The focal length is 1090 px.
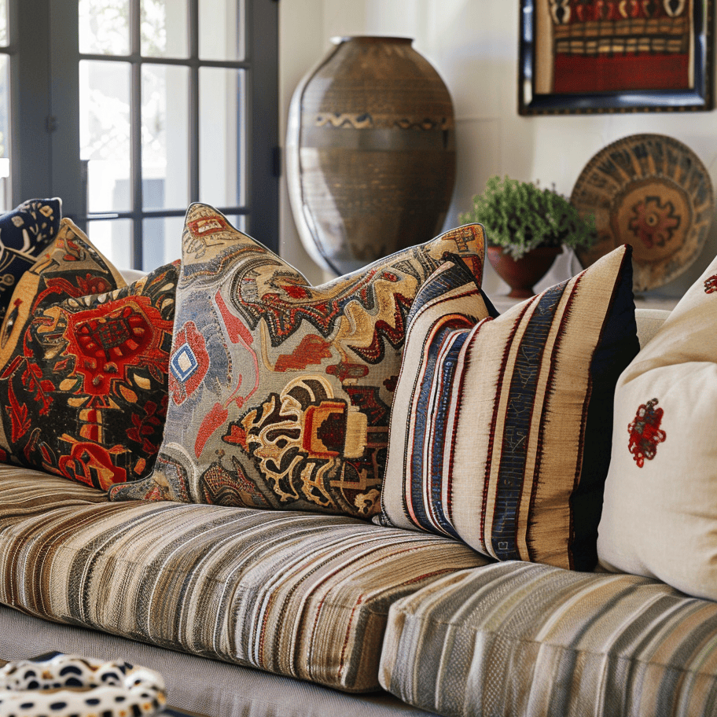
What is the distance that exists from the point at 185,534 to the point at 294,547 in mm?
162

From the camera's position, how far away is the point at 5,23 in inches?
125

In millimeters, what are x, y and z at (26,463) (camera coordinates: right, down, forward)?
(-579, 183, 1899)

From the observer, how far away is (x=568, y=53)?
350cm

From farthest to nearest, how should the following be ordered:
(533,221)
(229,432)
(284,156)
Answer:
(284,156), (533,221), (229,432)

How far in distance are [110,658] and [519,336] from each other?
0.67m

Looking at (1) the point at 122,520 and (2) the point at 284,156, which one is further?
(2) the point at 284,156

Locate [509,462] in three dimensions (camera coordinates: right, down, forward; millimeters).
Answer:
(183, 126, 1329)

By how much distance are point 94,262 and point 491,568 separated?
1094 mm

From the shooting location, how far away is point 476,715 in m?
1.13

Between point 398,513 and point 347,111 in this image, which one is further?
point 347,111

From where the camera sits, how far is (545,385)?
134cm

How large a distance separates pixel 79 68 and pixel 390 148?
987 millimetres

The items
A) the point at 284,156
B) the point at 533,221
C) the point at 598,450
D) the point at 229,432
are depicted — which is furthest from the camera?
the point at 284,156

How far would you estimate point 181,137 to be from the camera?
3678mm

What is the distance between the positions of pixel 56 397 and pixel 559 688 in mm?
1054

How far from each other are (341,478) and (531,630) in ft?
1.61

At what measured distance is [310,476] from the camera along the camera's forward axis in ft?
5.16

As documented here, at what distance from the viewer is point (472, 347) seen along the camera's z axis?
139cm

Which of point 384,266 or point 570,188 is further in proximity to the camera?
point 570,188

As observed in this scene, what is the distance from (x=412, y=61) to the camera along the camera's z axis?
3464 mm

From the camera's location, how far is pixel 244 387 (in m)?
1.62

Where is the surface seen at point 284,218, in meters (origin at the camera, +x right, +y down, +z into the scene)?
(-0.27, -0.51, 3.99)
